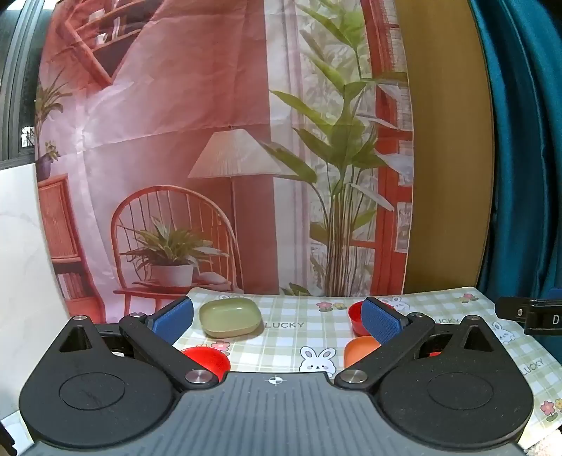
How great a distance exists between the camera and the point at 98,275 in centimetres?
73.8

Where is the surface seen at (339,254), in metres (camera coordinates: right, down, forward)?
(0.177, 0.053, 0.714)

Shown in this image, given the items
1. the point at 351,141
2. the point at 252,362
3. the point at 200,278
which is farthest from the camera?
the point at 200,278

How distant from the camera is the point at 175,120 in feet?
1.90

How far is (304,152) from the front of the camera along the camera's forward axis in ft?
2.02

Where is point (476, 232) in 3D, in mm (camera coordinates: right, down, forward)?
(602, -8, 620)

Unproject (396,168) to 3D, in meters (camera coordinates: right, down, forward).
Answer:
(0.306, -0.168, 0.608)

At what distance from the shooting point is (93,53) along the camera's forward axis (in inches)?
19.30

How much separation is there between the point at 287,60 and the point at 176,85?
10.88 inches

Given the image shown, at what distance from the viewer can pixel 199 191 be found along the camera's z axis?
2.154ft

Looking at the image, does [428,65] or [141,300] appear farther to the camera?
[141,300]

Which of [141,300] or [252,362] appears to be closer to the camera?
[252,362]

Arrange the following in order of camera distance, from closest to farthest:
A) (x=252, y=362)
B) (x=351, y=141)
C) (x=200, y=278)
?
(x=252, y=362), (x=351, y=141), (x=200, y=278)

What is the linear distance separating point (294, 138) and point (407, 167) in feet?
0.97

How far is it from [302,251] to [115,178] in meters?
0.56

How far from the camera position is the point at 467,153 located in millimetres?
554

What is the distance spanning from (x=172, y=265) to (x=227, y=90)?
52.1cm

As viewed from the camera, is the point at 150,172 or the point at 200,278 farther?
the point at 200,278

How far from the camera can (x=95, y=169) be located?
61.2 centimetres

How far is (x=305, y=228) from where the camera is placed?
2.277 ft

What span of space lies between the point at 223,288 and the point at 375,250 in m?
0.46

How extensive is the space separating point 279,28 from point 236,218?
507 mm

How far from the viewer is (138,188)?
64.2cm
